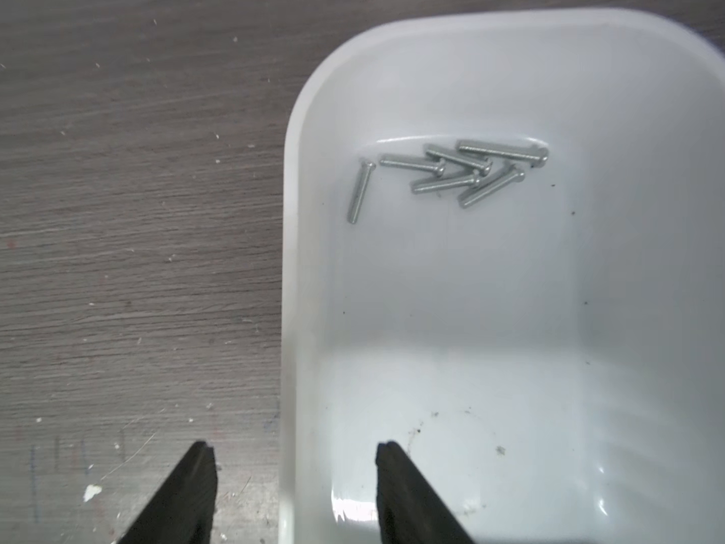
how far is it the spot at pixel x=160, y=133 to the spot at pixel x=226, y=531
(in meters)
0.212m

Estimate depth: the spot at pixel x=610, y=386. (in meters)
0.191m

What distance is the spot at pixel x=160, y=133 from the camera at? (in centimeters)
18.6cm

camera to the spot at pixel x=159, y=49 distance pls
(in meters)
0.191m

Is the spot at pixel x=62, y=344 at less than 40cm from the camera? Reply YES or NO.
YES

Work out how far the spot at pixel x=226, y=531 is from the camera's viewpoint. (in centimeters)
17.0cm

